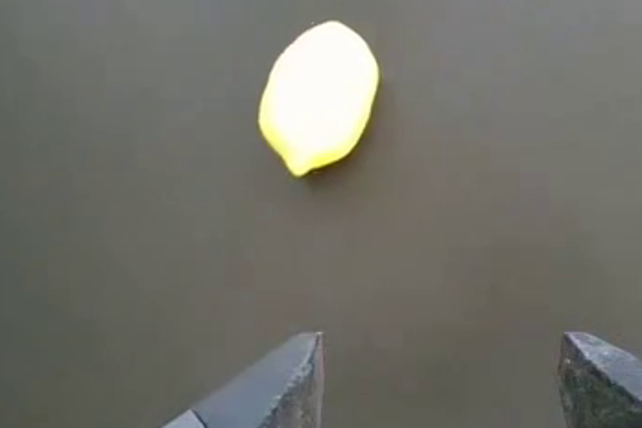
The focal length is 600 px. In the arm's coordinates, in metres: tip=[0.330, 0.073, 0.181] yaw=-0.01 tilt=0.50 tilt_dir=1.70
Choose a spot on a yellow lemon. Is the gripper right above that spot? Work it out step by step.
Yellow lemon: pixel (321, 82)
Spot straight below the gripper: (451, 355)
Offset right in the image ≈ -0.057 m
Offset up in the image ≈ 0.122 m
Image right, in the arm's axes = (cos(yaw), sin(yaw)) = (cos(-0.01), sin(-0.01)) = (1.000, -0.010)
Image up, in the arm's axes = (-sin(yaw), cos(yaw)) = (0.010, 1.000)
Move = offset right · image right + offset up · image up = -0.057 · (1.000, -0.010) + 0.122 · (0.010, 1.000) = (-0.056, 0.123) m
New position = tip + move = (0.330, 0.073) + (-0.056, 0.123) = (0.274, 0.196) m
Length of the move = √((-0.056)² + 0.123²) = 0.135 m
Lined up (within 0.02 m)? 0.135 ≥ 0.02, so no
